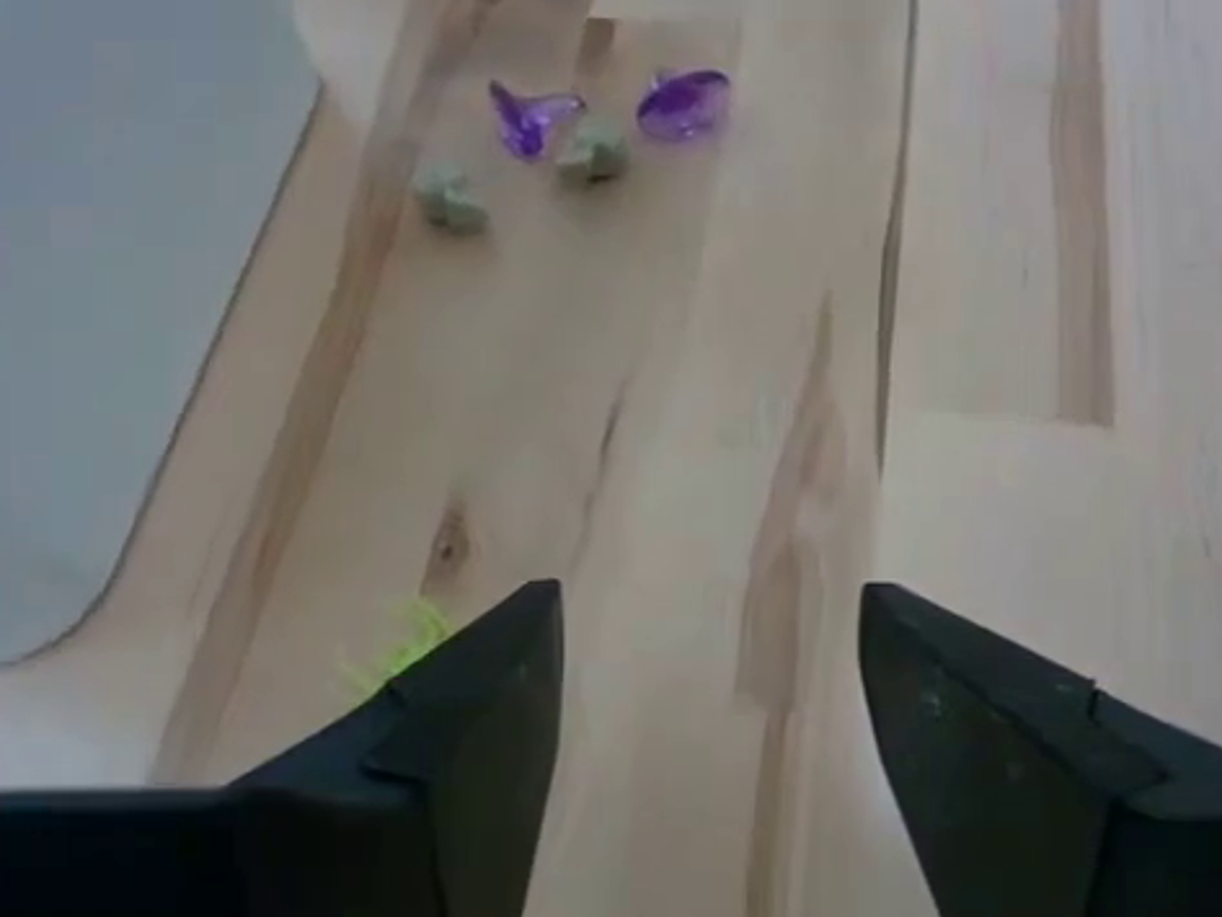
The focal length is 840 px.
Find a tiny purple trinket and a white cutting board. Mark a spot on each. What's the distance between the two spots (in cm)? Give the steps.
Tiny purple trinket: pixel (685, 104), depth ≈ 20.9 cm
White cutting board: pixel (52, 138), depth ≈ 14.6 cm
Difference in the image plane ≈ 12.0 cm
Depth difference = 20.9 − 14.6 = 6.3 cm
Straight-line distance = √(difference in the image plane² + depth difference²) = √(12.0² + 6.3²) = 13.6 cm
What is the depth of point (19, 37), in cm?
13.7
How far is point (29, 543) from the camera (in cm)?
15.5
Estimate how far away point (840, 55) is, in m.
0.211
